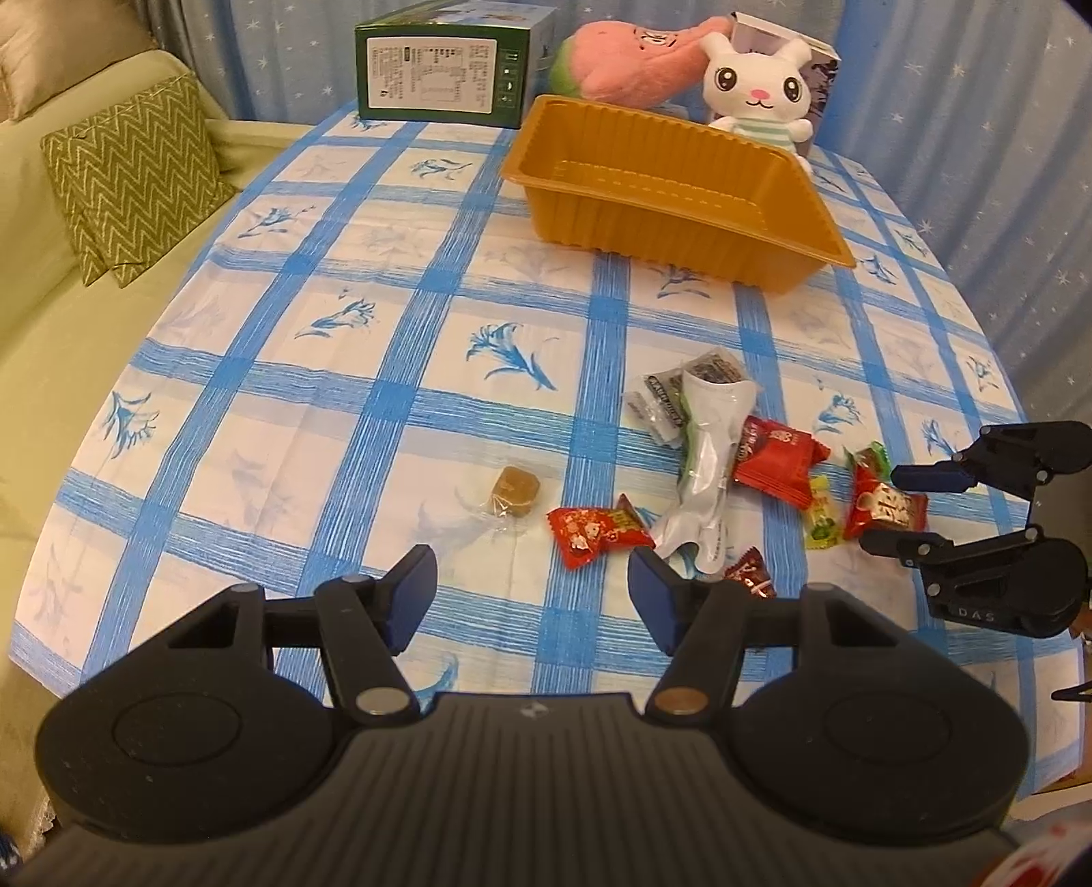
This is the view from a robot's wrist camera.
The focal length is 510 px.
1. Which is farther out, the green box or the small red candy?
the green box
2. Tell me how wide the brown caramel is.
approx. 2.3 cm
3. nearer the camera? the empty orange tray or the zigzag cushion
the empty orange tray
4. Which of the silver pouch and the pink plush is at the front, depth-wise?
the silver pouch
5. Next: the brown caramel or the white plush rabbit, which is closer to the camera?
the brown caramel
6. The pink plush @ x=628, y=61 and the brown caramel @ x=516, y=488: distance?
approx. 52.5 cm
